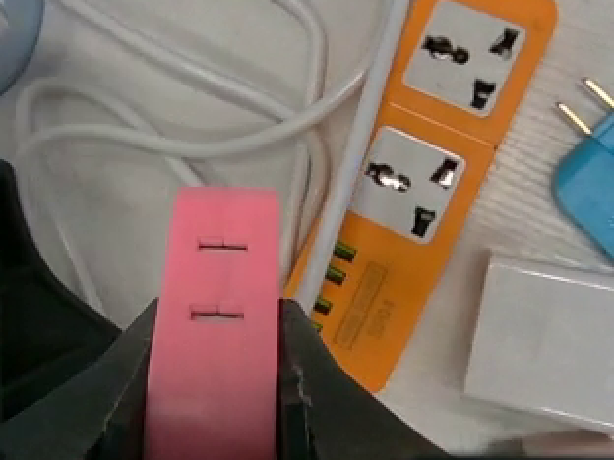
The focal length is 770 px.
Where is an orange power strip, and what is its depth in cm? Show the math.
Location: (477, 40)
Edge pixels: (370, 151), (472, 198)
Size in the image = sqrt((472 - 370)^2 + (198 - 151)^2) = 112 px
Actual size: about 4.0 cm
Depth = focal length * actual size / size in the image = 770 * 4.0 / 112 = 27.5 cm
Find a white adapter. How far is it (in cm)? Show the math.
Location: (542, 360)
Edge pixels: (564, 421), (594, 273)
Size in the image = sqrt((594 - 564)^2 + (421 - 273)^2) = 151 px
Actual size: about 5.3 cm
Depth = focal length * actual size / size in the image = 770 * 5.3 / 151 = 27.0 cm
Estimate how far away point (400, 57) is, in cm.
28.3
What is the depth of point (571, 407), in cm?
26.7
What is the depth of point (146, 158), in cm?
34.1
